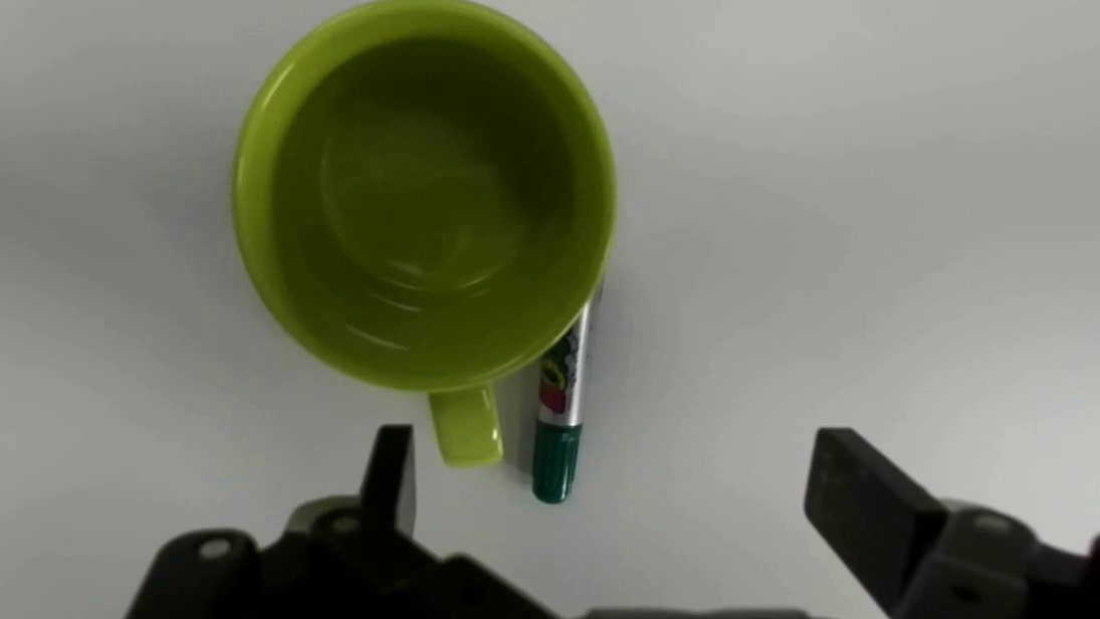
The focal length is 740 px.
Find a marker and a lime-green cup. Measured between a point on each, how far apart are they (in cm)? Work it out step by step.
Marker: at (566, 363), depth ≈ 25.5 cm
Lime-green cup: at (427, 197), depth ≈ 24.6 cm
Offset across the image ≈ 7.3 cm
Depth offset = 25.5 - 24.6 = 0.9 cm
Straight-line distance = sqrt(offset across the image^2 + depth offset^2) = sqrt(7.3^2 + 0.9^2) = 7.4 cm
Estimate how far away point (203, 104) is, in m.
0.244
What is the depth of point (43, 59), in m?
0.238
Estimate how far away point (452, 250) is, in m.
0.251
